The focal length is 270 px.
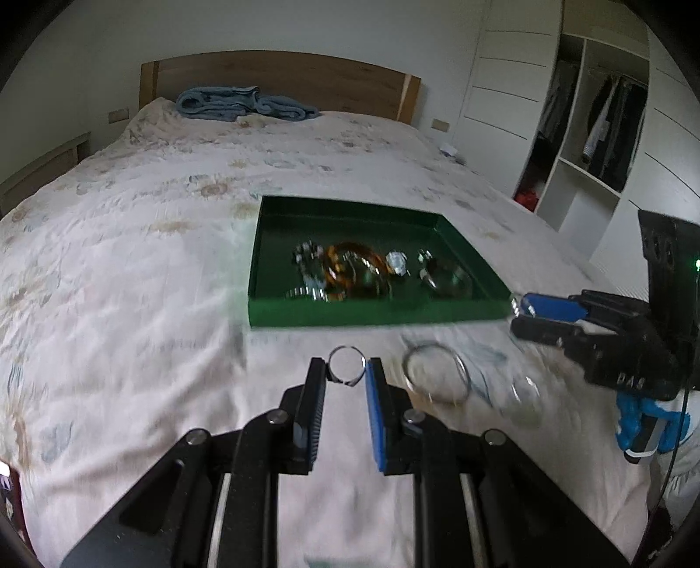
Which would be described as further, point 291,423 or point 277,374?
point 277,374

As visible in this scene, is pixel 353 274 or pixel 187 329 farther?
pixel 353 274

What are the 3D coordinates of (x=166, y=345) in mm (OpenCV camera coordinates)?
(-149, 43, 184)

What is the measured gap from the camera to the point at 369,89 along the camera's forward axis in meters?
1.391

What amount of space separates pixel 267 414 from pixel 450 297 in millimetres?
271

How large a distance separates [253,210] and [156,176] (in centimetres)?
34.3

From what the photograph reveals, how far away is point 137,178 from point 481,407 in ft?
2.538

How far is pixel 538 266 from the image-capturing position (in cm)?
44.1

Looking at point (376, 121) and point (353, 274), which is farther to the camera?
point (376, 121)

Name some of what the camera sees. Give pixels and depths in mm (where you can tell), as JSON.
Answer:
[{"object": "smaller blurred ring", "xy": [523, 391]}, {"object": "amber bangle", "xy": [356, 271]}, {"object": "blue towel", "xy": [245, 102], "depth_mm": 1014}, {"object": "tray", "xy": [376, 312], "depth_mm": 237}, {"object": "open wardrobe", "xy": [590, 126]}, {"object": "wooden headboard", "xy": [280, 76], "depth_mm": 1194}]

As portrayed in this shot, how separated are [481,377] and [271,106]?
1417 mm

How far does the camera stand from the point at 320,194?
0.466 meters

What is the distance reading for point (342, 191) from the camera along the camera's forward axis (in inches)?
19.81

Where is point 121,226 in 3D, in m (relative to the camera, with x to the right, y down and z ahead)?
(-0.343, -0.102, 0.294)

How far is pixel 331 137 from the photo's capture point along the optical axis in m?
1.037

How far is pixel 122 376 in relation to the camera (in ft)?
0.493

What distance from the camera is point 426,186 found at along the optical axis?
662 millimetres

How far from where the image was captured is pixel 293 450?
70 millimetres
